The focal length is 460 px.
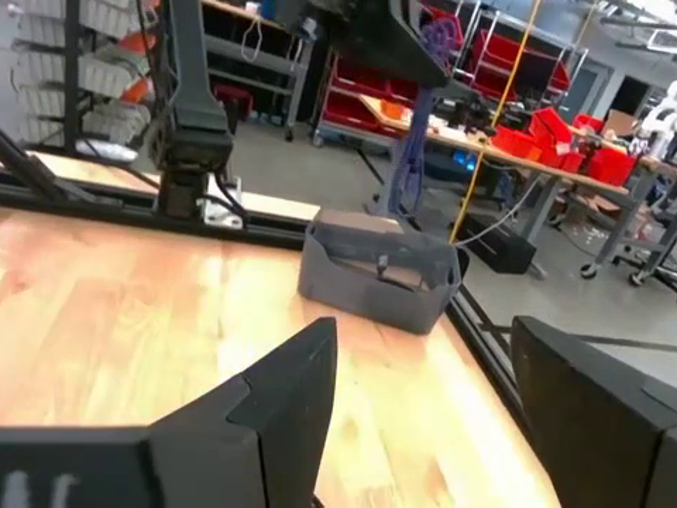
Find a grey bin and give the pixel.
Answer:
(380, 270)

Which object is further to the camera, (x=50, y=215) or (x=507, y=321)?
(x=507, y=321)

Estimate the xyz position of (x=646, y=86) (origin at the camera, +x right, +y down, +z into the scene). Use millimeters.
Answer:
(3503, -1905, 4857)

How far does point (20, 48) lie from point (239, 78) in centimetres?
181.7

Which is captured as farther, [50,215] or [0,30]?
[0,30]

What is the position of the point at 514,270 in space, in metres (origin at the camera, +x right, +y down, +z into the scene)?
(1.188, 0.109, 2.983)

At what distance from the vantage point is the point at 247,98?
12.844 ft

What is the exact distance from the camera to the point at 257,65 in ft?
12.486

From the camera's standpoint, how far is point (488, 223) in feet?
10.369

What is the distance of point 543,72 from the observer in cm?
364.9

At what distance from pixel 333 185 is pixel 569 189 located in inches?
86.11

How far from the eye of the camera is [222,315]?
1.583 ft

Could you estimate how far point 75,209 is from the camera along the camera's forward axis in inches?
22.31

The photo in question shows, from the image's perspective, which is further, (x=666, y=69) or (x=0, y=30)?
(x=666, y=69)

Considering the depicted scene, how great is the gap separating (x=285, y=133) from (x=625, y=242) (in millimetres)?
3002

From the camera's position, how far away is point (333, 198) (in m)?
3.216

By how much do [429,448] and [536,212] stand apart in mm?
3196

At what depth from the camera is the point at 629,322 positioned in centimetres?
285.1
